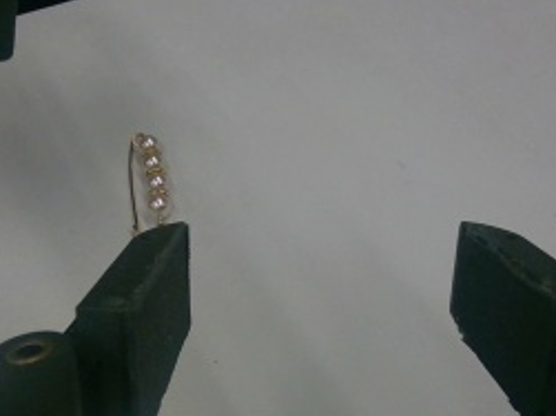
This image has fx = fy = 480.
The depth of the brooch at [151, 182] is 24.9 centimeters.
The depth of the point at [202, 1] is 35.6 centimeters.
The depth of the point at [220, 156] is 26.2 centimeters.
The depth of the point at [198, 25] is 33.7 centimeters.
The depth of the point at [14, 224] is 23.0 centimeters.
